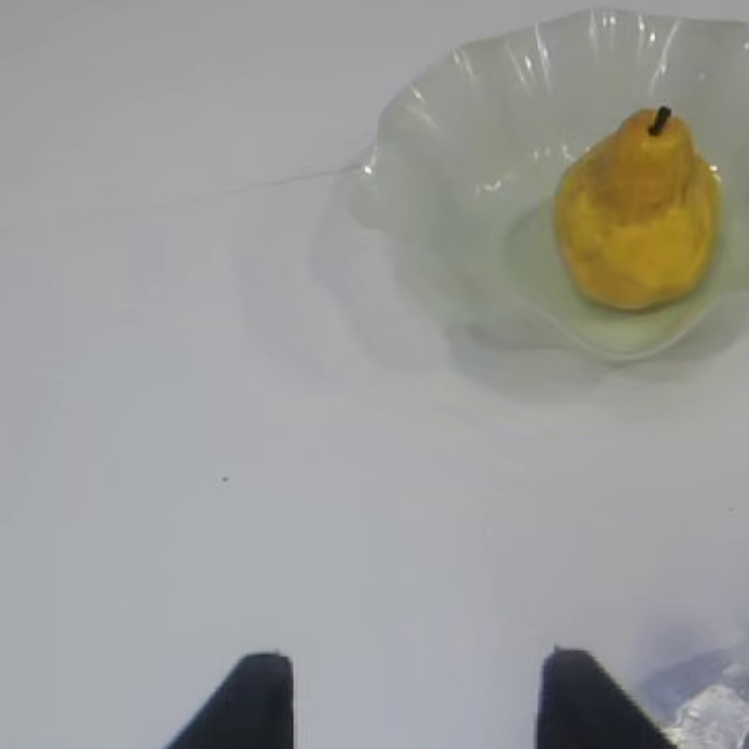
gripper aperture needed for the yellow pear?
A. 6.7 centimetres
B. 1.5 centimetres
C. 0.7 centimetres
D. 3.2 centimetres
A
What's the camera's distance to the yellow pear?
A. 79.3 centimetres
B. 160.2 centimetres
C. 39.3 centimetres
C
